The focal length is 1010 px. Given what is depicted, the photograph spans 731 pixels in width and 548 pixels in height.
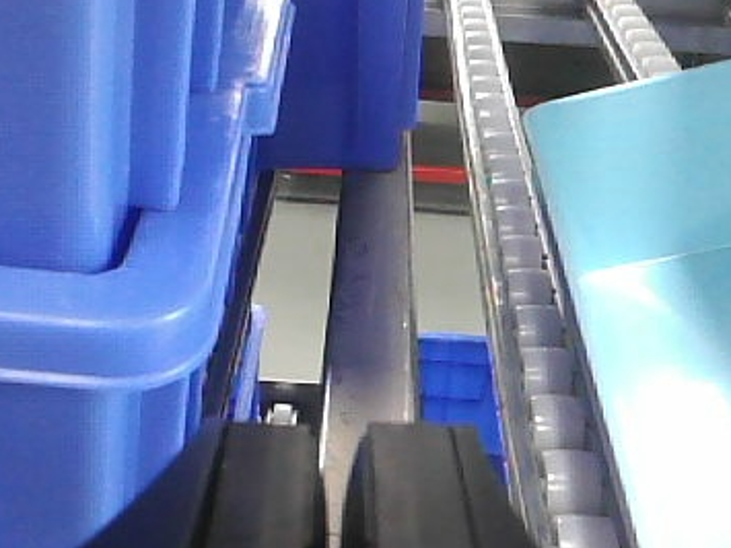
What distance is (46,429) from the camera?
0.211 m

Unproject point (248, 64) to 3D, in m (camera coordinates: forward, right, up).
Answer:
(0.302, -0.035, 0.063)

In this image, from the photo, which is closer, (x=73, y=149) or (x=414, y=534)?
(x=414, y=534)

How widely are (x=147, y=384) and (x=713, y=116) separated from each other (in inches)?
15.22

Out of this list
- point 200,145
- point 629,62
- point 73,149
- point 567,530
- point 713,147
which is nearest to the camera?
point 73,149

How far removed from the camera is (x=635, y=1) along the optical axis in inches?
44.55

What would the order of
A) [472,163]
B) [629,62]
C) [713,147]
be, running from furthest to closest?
[629,62], [472,163], [713,147]

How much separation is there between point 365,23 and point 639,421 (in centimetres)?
24.4

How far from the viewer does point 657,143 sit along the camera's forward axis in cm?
50.4

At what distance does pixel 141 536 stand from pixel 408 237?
42.3 centimetres

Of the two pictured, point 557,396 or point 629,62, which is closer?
point 557,396

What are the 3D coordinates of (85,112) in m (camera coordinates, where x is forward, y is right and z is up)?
(0.181, -0.050, 0.029)

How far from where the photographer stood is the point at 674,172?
51.1cm

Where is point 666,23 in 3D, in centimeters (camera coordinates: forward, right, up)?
(115.1, 33.3, 27.8)

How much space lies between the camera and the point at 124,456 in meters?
0.228

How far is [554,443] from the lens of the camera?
0.422 m

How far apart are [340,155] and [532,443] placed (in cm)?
20.8

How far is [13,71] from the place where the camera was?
0.176 meters

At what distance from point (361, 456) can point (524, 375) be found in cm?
36.7

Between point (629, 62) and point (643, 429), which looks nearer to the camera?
point (643, 429)

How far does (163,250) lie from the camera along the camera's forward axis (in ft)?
0.670

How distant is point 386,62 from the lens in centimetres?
53.4

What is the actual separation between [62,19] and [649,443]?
0.318 m
